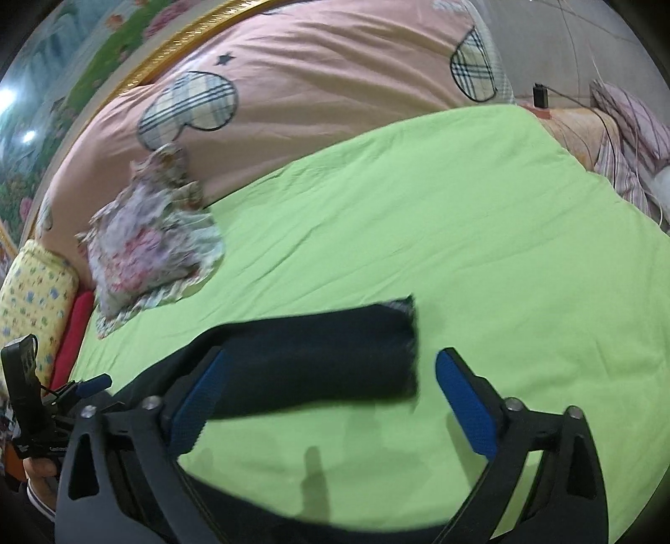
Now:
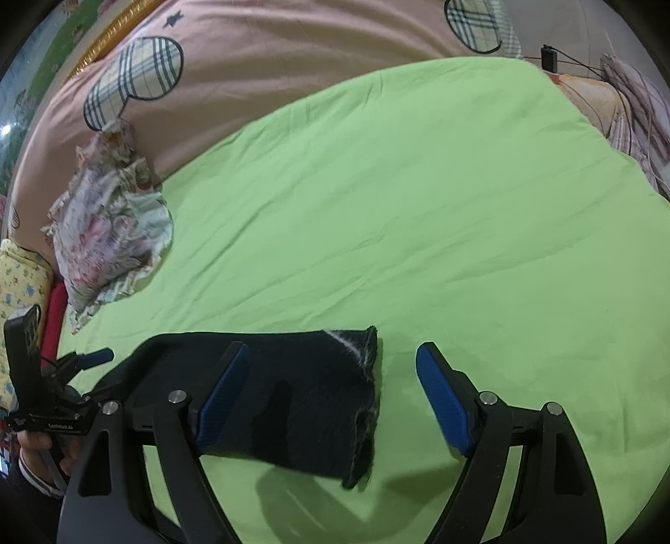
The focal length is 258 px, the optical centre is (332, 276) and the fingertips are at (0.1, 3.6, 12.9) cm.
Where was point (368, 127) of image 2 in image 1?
[394, 168]
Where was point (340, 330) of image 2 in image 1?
[390, 300]
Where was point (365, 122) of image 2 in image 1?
[391, 164]
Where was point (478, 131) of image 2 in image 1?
[477, 168]
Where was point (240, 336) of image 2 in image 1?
[310, 314]
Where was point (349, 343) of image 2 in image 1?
[397, 306]
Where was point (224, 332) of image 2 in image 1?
[293, 316]
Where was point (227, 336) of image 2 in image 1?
[297, 319]
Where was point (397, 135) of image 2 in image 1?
[417, 175]
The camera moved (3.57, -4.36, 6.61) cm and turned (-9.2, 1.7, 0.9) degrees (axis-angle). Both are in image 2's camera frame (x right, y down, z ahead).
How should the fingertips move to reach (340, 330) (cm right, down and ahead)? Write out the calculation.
In image 1: (390, 300)
Lens distortion: small
Corrected for the turn = (390, 300) rotated by (9.2, -1.7, -0.9) degrees = (382, 258)
Disparity in y = 258 - 330 = -72 px
Pixels from centre = 258 - 276 = -18 px
Depth = (focal length × move down - pixels from centre × move ahead) / disparity = (258 × (-4.36) - (-18) × 6.61) / (-72) = (-1124.88 - (-118.98)) / (-72) = -1005.9 / (-72) = 14.0 cm
Right of the camera = (x - centre x) × depth / focal length = (340 - 332) × 14.0 / 258 = 0.4 cm
Down from the camera = (y - centre y) × depth / focal length = (330 - 276) × 14.0 / 258 = 2.9 cm
From the fingertips = (right, down, depth) - fingertips = (0.4, 2.9, 14.0) - (0.1, 3.6, 12.9) = (0.3, -0.7, 1.1) cm
Between the fingers? maybe
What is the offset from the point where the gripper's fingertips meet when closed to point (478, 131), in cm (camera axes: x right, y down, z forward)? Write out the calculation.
In image 1: (477, 168)
Lens distortion: too large to triangulate
Estimated depth ≈ 19.4 cm
Right of the camera ≈ 14.4 cm
Down from the camera ≈ -14.3 cm
From the fingertips = (right, down, depth) - fingertips = (14.4, -14.3, 19.4) - (0.1, 3.6, 12.9) = (14.3, -17.9, 6.5) cm
Between the fingers? no
